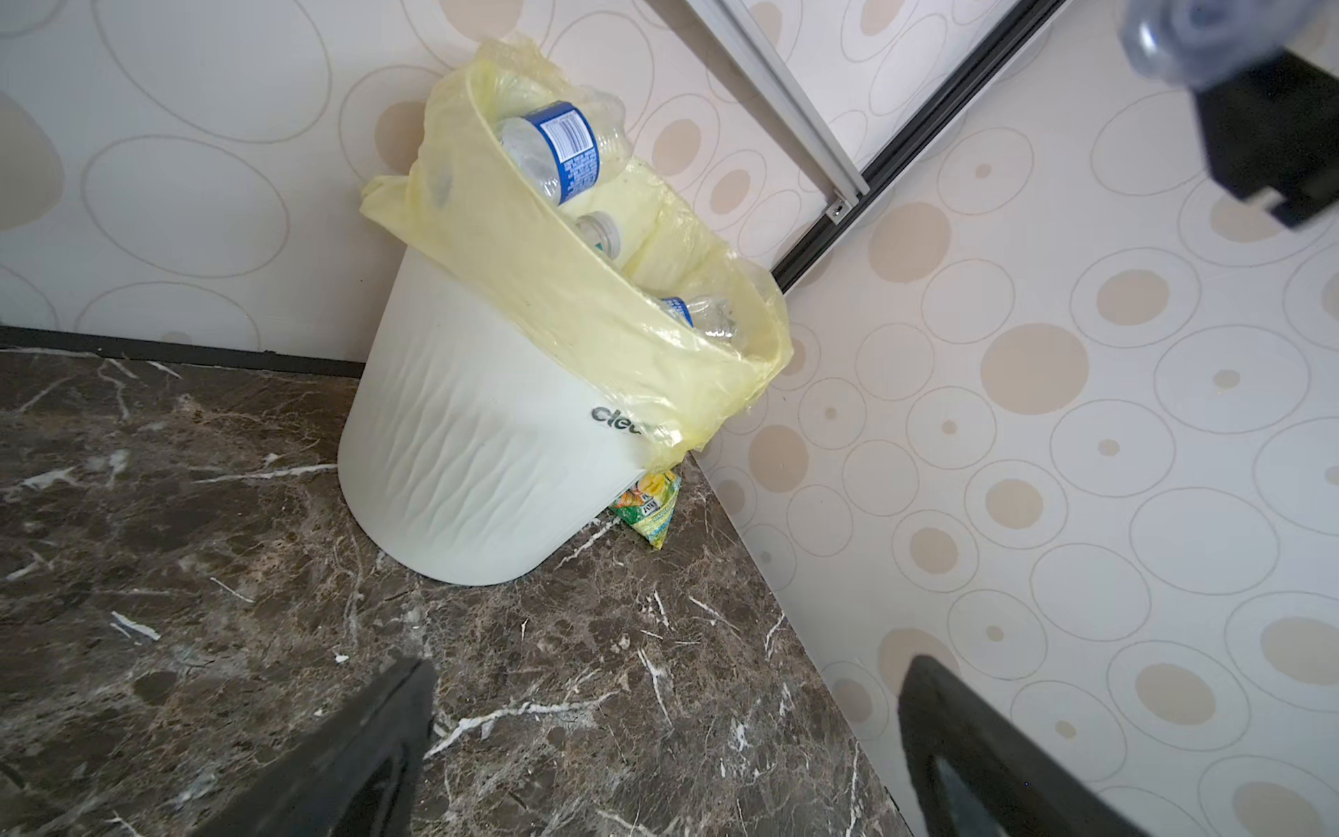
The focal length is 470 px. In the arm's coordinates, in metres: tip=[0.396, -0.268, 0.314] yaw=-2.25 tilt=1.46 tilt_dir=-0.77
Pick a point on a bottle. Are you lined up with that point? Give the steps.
Bottle: at (569, 149)
Going straight down, the gripper lands: below the picture
Error right in the picture ~ -0.080 m
Error up in the picture ~ 0.319 m
Picture right, in the arm's axes = (cos(yaw), sin(yaw)) = (cos(-2.25), sin(-2.25)) = (-0.628, -0.778)
Picture up, in the arm's axes = (-sin(yaw), cos(yaw)) = (0.778, -0.628)
Move = error right * picture right + error up * picture up = -0.080 * (-0.628, -0.778) + 0.319 * (0.778, -0.628) = (0.298, -0.138) m
Target = tip + move = (0.396, -0.268) + (0.298, -0.138) = (0.694, -0.406) m
Distance to move = sqrt(0.298**2 + (-0.138)**2) = 0.328 m
Lined up (within 0.02 m)? 0.328 >= 0.02, so no
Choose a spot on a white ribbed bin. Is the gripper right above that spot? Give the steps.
White ribbed bin: at (485, 463)
Going straight down, the gripper lands: below the picture
Error right in the picture ~ -0.024 m
Error up in the picture ~ 0.182 m
Picture right, in the arm's axes = (cos(yaw), sin(yaw)) = (cos(-2.25), sin(-2.25)) = (-0.628, -0.778)
Picture up, in the arm's axes = (-sin(yaw), cos(yaw)) = (0.778, -0.628)
Move = error right * picture right + error up * picture up = -0.024 * (-0.628, -0.778) + 0.182 * (0.778, -0.628) = (0.157, -0.096) m
Target = tip + move = (0.396, -0.268) + (0.157, -0.096) = (0.553, -0.364) m
Distance to move = sqrt(0.157**2 + (-0.096)**2) = 0.184 m
Lined up (within 0.02 m)? 0.184 >= 0.02, so no
